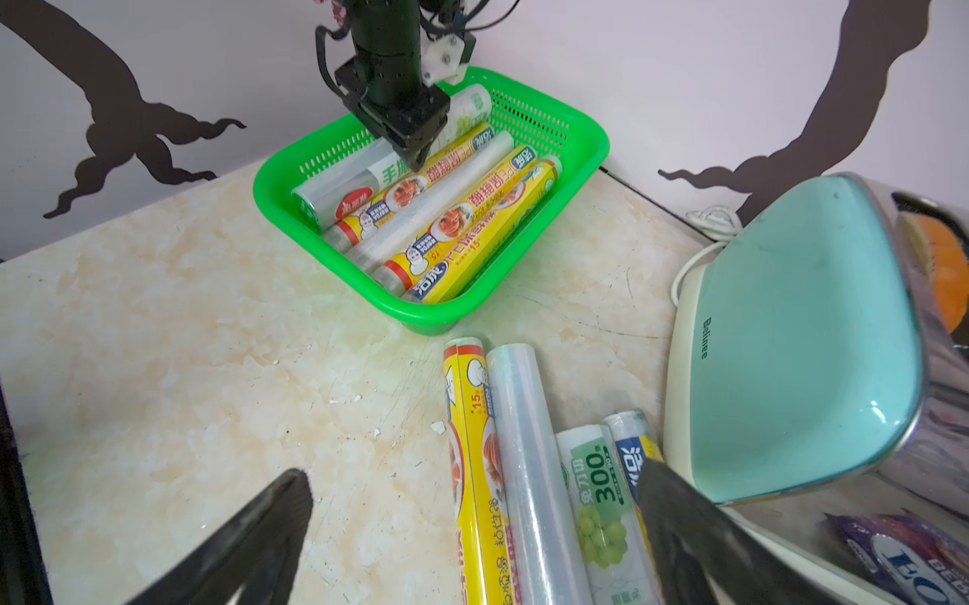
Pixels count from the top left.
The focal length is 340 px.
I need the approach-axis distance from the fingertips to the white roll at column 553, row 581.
Approximately 0.059 m.
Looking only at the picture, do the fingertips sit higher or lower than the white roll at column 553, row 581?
Higher.
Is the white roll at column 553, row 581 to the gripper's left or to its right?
Right.
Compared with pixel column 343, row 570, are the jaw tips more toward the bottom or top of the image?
Top.
